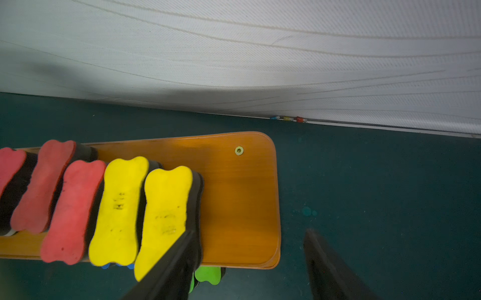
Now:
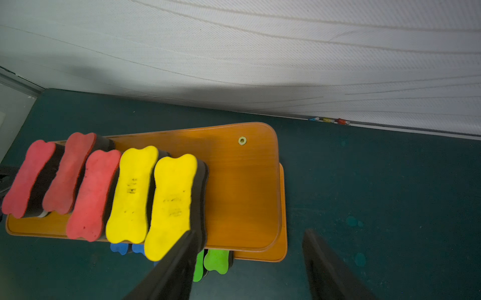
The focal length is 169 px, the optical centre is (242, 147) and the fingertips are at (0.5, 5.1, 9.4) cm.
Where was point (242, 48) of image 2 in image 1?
[195, 50]
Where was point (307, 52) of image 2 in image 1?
[255, 54]
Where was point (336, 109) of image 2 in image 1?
[293, 107]
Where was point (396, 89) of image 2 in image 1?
[339, 88]
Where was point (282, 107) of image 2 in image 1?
[244, 107]
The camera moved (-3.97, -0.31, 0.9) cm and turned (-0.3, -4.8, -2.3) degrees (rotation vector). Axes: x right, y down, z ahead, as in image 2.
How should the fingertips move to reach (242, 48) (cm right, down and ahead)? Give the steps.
Same point in image 1: (195, 50)
Lens distortion: small
With the camera's turn undone = (195, 50) rotated by (0.3, 4.8, 2.3) degrees = (214, 49)
Shift in x = 214 - 242 = -28 px
Pixels from centre = 214 - 242 = -28 px
Depth = (focal length * move right - pixels from centre * move ahead) / shift = (169 * (-3.97) - (-28) * 0.9) / (-28) = (-670.93 - (-25.2)) / (-28) = -645.73 / (-28) = 23.1 cm
Right of the camera: about -0.1 cm
Down from the camera: about -12.7 cm
Offset = (right, down, depth) - fingertips = (-0.1, -12.7, 23.1) - (0.5, 5.1, 9.4) = (-0.6, -17.8, 13.7) cm
Between the fingers? no
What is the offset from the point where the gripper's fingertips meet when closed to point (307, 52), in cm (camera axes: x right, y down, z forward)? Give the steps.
Same point in image 1: (255, 54)
Lens distortion: small
With the camera's turn undone = (255, 54) rotated by (0.3, 4.8, 2.3) degrees = (273, 53)
Shift in x = 273 - 307 = -34 px
Pixels from centre = 273 - 242 = 31 px
Depth = (focal length * move right - pixels from centre * move ahead) / shift = (169 * (-3.97) - 31 * 0.9) / (-34) = (-670.93 - 27.9) / (-34) = -698.83 / (-34) = 20.6 cm
Right of the camera: about 7.9 cm
Down from the camera: about -10.8 cm
Offset = (right, down, depth) - fingertips = (7.9, -10.8, 20.6) - (0.5, 5.1, 9.4) = (7.4, -15.9, 11.2) cm
Between the fingers? no
